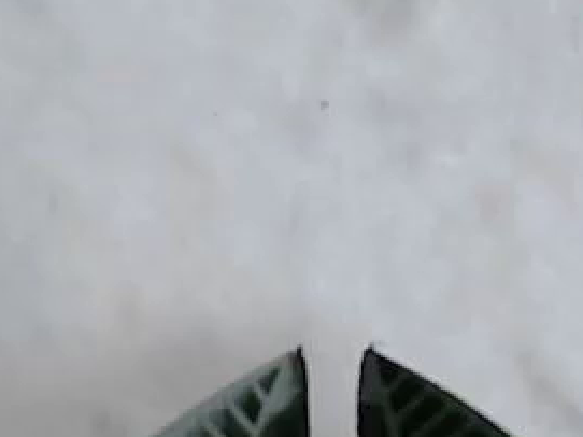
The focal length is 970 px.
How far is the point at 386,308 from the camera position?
0.192 metres

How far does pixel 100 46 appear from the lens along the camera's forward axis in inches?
8.41

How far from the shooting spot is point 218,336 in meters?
0.197

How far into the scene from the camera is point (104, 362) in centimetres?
20.1

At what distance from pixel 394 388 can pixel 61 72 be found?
0.121 m

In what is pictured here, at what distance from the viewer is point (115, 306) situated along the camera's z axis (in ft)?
0.661

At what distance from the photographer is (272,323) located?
19.5 cm

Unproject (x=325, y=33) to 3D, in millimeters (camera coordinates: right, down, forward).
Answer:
(7, -39, 205)

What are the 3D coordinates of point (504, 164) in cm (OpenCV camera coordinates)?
(4.3, -1.1, 19.3)

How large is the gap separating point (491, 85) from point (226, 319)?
72 mm

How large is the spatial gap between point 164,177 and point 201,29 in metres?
0.033

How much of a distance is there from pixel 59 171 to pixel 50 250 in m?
0.017

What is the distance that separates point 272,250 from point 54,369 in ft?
0.164

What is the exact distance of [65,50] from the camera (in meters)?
0.215

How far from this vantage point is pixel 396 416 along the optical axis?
12.1 cm

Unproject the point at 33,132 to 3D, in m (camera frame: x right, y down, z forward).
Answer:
(-0.055, -0.018, 0.213)

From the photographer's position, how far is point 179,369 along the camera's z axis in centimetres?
19.7

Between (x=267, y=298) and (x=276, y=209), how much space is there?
18mm
